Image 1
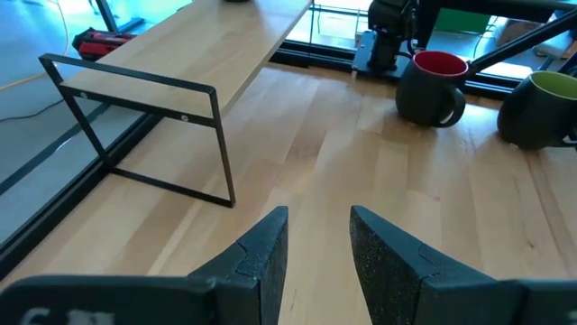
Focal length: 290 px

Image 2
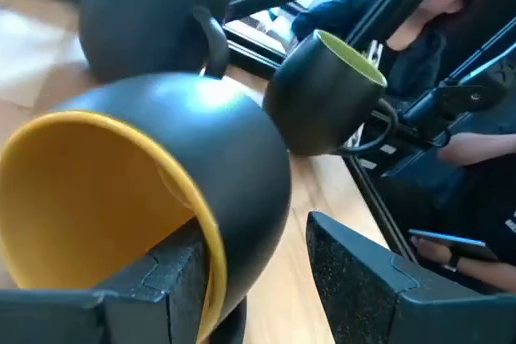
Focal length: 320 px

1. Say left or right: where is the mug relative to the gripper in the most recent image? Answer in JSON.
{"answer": "left"}
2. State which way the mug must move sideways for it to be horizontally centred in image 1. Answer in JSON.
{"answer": "left"}
